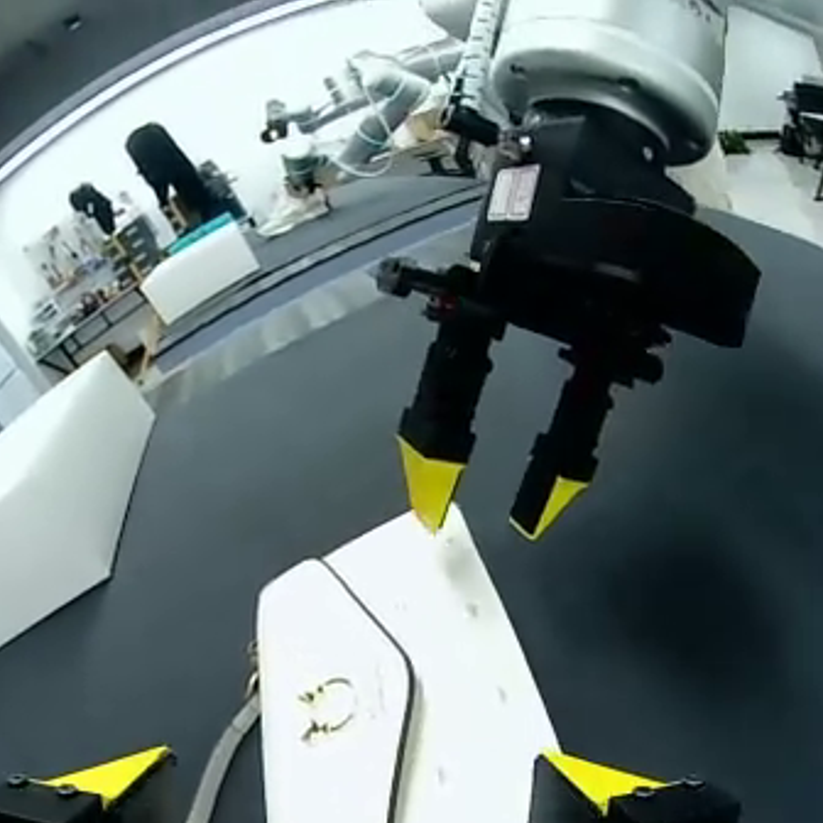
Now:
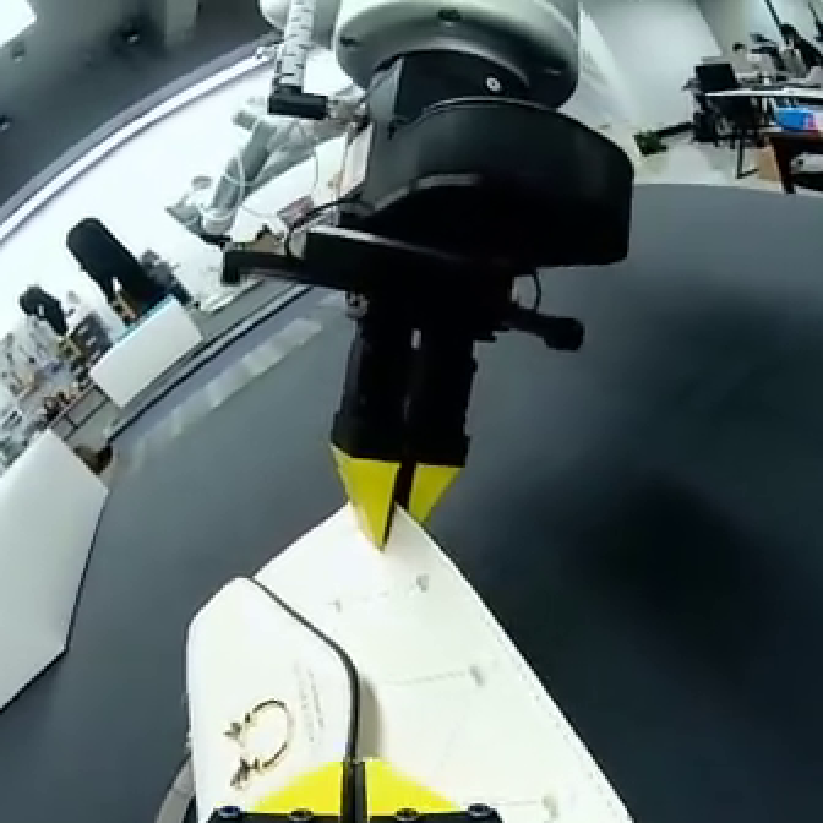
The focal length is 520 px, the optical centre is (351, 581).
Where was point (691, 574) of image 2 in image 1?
[689, 632]
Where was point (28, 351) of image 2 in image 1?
[71, 246]
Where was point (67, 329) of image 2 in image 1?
[114, 229]
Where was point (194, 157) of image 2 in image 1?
[268, 75]
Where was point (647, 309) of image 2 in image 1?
[707, 357]
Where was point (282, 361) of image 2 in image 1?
[344, 319]
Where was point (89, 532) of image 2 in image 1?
[136, 459]
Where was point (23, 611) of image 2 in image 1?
[72, 535]
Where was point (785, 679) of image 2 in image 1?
[740, 739]
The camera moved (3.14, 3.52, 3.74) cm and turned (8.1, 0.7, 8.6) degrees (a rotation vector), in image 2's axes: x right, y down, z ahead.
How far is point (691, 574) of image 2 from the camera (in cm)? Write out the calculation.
Match in image 1: (689, 632)
Lens distortion: too large to triangulate
Estimated depth ≈ 18.8 cm
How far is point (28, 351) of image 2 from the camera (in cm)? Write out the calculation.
Match in image 1: (71, 246)
Lens distortion: too large to triangulate
Estimated depth ≈ 447.0 cm
